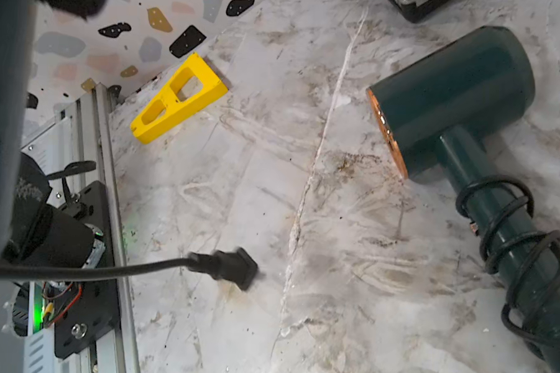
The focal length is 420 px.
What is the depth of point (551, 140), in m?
0.325
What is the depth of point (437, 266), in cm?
31.2
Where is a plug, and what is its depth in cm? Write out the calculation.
Position in the image: (232, 267)
Edges: (201, 253), (257, 274)
Size in the image = √((257 − 201)² + (274 − 253)²) = 60 px
True size ≈ 5.0 cm
Depth = focal length × true size ÷ size in the image = 420 × 5.0 ÷ 60 = 35.0 cm
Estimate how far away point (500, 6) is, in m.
0.412
